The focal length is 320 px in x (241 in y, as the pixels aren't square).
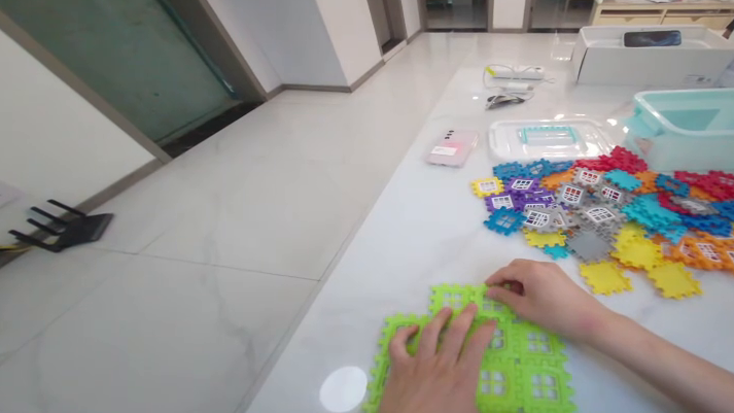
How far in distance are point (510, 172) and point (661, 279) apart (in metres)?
0.29

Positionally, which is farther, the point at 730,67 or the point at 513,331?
the point at 730,67

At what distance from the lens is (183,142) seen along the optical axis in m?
2.82

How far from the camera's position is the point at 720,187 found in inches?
14.47

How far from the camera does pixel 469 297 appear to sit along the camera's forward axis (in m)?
0.38

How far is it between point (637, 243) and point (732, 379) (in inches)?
7.65

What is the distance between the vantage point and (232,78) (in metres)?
2.69

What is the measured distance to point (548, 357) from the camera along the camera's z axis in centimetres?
30.8

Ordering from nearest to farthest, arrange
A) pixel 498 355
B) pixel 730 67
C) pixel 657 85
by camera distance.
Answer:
pixel 498 355 → pixel 730 67 → pixel 657 85

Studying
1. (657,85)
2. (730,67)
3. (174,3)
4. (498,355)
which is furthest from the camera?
(174,3)

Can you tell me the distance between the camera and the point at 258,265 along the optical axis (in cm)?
151.5

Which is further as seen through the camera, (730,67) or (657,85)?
(657,85)

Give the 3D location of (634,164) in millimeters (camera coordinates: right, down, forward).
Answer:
(456, -90, 442)

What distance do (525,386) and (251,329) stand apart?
1.27 m

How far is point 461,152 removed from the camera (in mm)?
587

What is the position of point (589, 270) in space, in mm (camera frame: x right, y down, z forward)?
(278, 110, 356)

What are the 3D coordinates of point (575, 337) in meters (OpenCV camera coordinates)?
(0.188, 0.157, 0.266)

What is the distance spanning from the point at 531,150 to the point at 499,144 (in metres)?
0.07

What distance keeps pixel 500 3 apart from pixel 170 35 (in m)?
3.01

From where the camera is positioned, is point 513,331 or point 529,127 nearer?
point 513,331

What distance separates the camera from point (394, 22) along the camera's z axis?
10.415 ft

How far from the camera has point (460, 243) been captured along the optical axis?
442 millimetres

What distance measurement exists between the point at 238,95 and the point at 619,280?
3177mm
